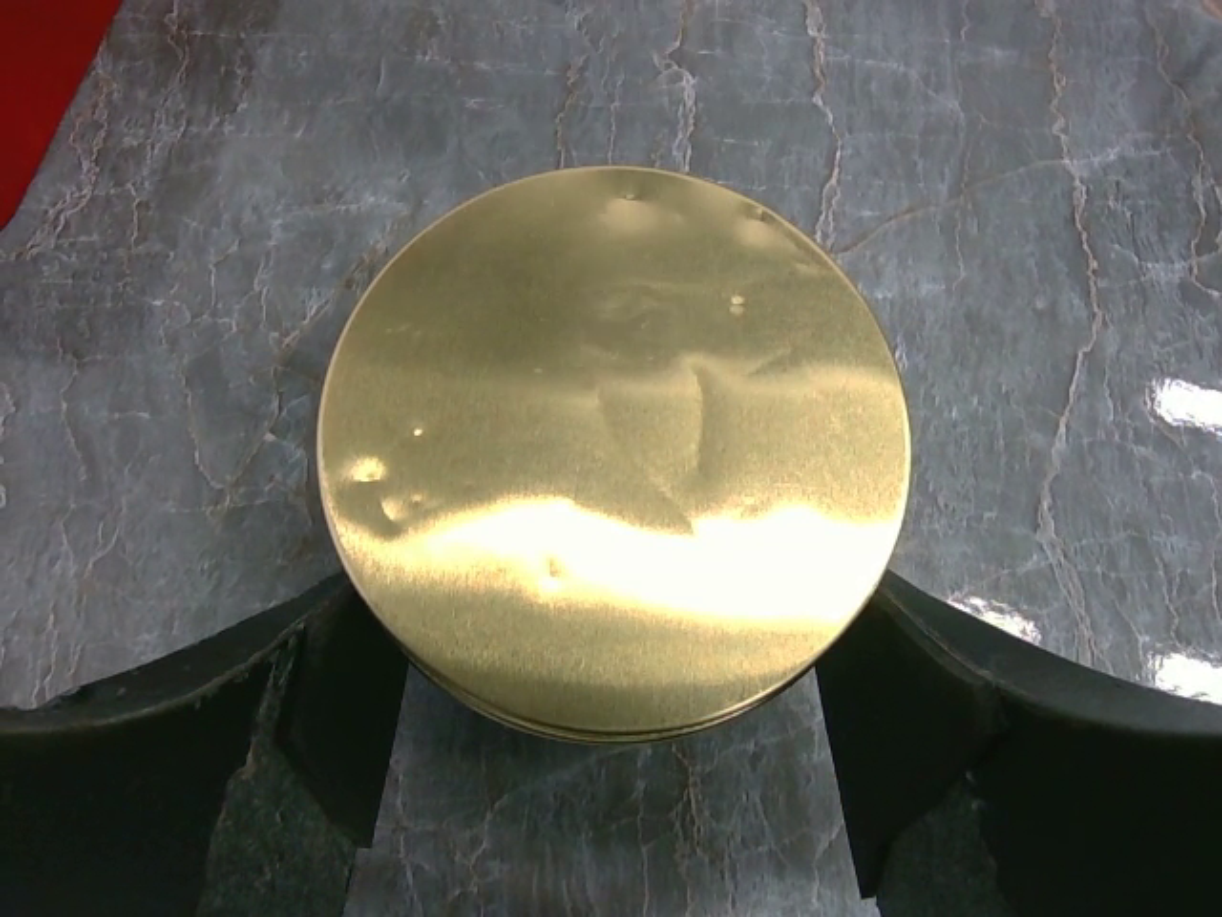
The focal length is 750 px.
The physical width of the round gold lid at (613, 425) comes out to 8.0 centimetres.
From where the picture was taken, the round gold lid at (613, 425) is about 10.1 centimetres away.
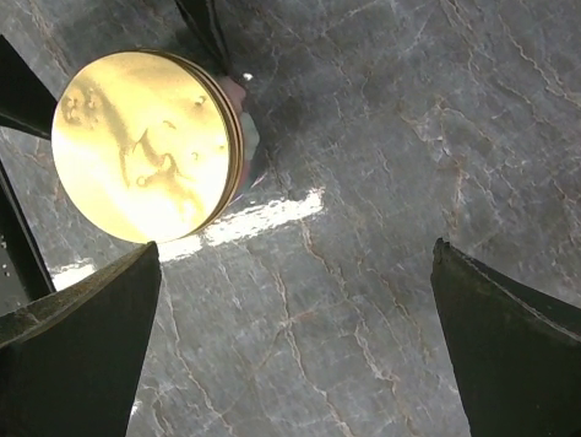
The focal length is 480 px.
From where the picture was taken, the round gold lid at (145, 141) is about 19.6 centimetres away.
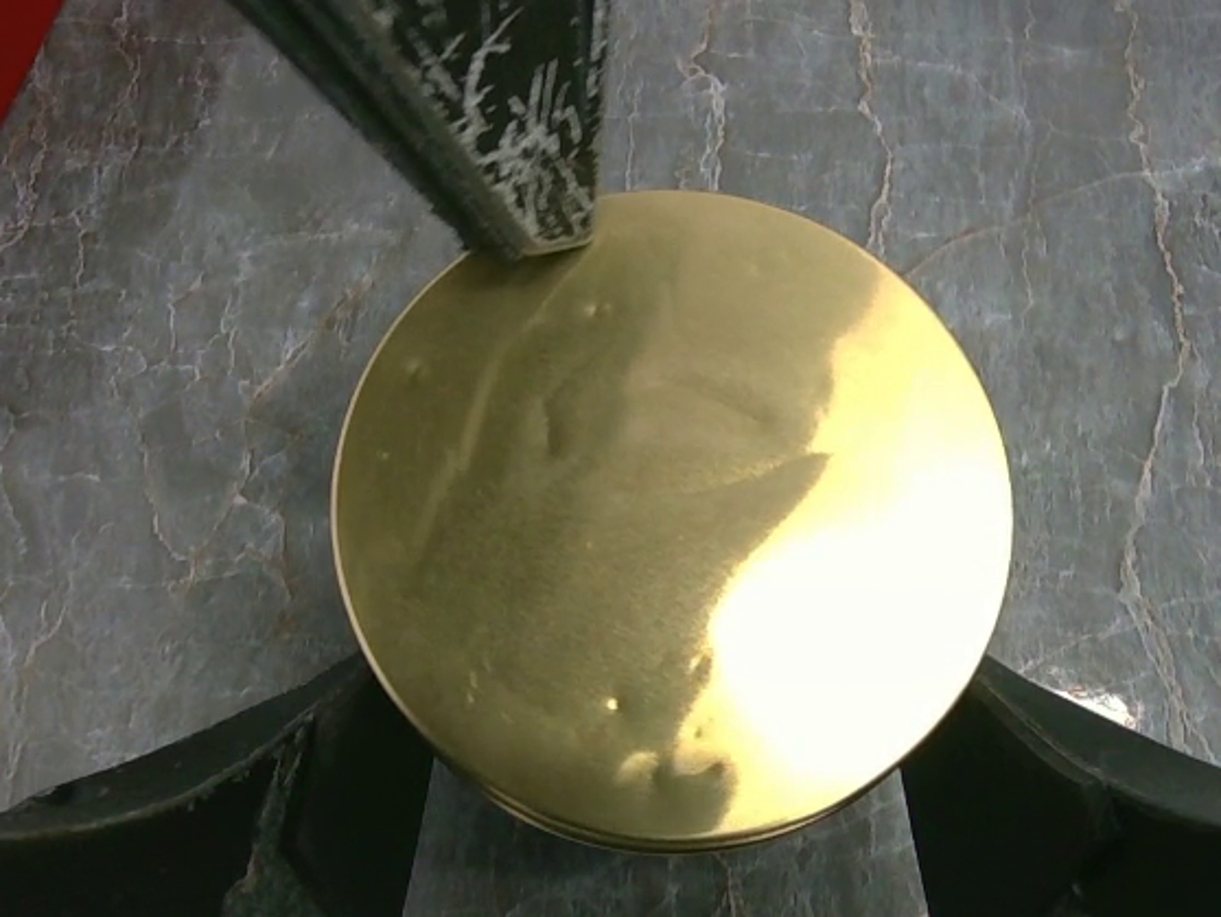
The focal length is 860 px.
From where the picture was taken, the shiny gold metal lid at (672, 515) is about 10.0 centimetres away.
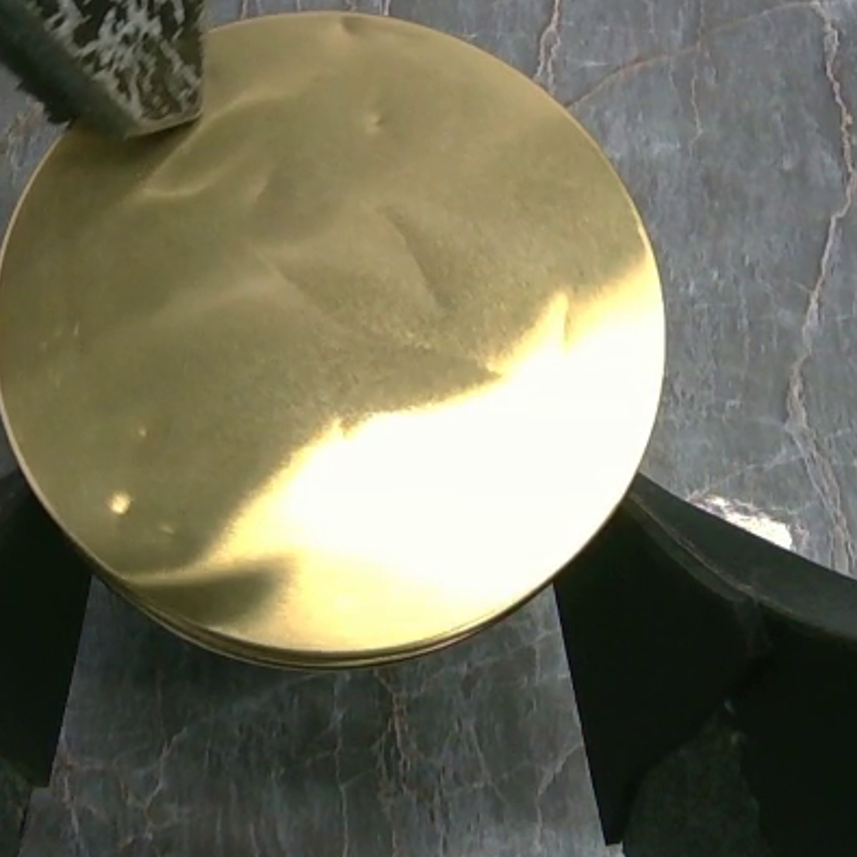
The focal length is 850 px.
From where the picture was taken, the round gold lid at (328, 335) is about 10.0 centimetres away.
